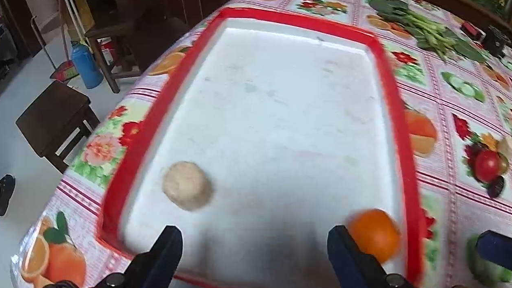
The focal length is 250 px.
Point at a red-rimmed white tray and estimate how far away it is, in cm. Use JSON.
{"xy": [287, 108], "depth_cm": 21.6}
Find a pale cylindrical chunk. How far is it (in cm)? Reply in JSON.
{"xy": [186, 183], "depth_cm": 15.1}
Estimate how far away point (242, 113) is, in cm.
21.2
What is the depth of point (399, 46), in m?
0.295
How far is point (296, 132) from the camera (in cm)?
20.2
